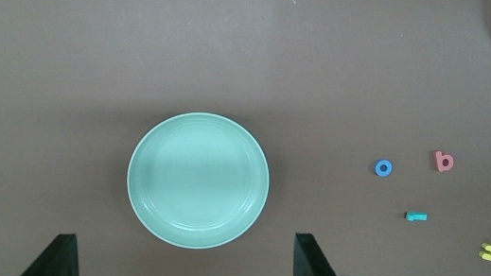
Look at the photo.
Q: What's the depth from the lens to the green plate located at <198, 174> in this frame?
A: I'd estimate 0.536 m.
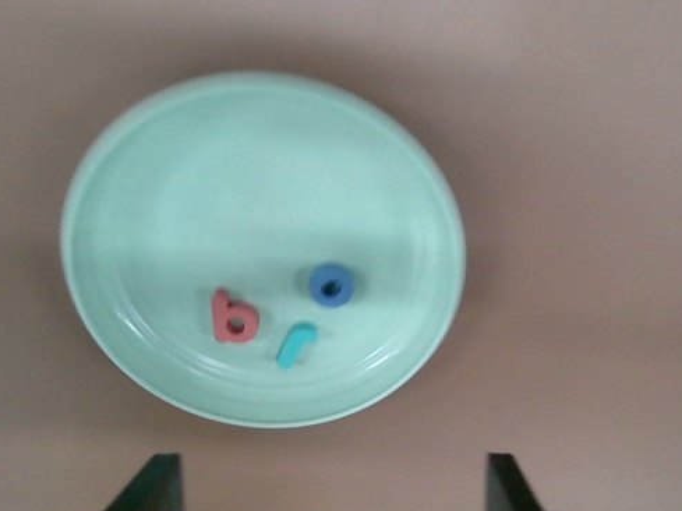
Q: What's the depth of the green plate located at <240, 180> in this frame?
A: I'd estimate 0.277 m.
